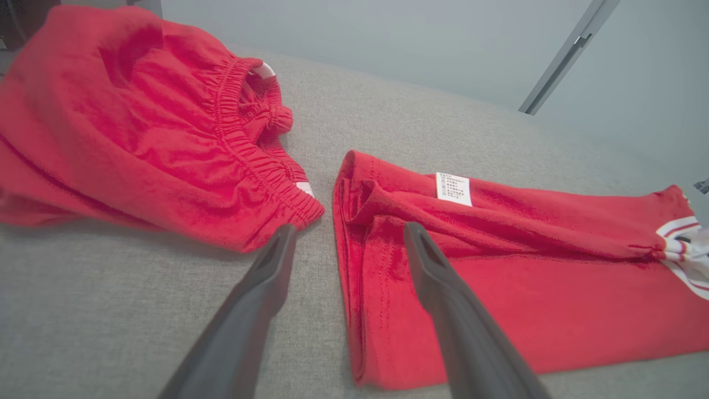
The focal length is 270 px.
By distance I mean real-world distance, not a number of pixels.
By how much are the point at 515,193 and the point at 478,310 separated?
19.0 cm

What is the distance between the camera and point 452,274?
3.08 inches

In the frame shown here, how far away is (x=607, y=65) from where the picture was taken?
68.9 cm

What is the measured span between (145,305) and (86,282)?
0.106ft

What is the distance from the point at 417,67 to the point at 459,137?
46.4 centimetres

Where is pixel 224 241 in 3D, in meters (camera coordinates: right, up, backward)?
(-0.064, -0.024, -0.135)

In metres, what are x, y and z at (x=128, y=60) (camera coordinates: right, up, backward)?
(-0.135, 0.079, -0.159)

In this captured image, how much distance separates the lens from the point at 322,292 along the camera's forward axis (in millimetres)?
153

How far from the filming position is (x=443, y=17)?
0.61 m

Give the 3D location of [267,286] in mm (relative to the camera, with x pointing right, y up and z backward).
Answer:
(-23, -26, -75)

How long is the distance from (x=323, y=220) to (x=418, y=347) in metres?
0.09

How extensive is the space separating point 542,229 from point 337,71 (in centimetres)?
29.9

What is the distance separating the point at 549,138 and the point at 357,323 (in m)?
0.40

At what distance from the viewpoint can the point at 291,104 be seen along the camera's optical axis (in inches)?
10.72

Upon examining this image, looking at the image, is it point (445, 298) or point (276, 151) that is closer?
point (445, 298)

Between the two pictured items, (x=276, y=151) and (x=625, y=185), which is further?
(x=625, y=185)

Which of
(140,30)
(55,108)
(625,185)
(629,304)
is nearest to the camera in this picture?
(55,108)

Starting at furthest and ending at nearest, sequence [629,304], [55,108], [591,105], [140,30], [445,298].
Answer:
[591,105]
[629,304]
[140,30]
[55,108]
[445,298]

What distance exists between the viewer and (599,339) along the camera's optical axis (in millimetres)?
172

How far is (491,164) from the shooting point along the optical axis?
0.28m

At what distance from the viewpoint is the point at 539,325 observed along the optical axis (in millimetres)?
167

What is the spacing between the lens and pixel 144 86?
165 mm

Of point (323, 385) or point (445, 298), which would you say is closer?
point (445, 298)
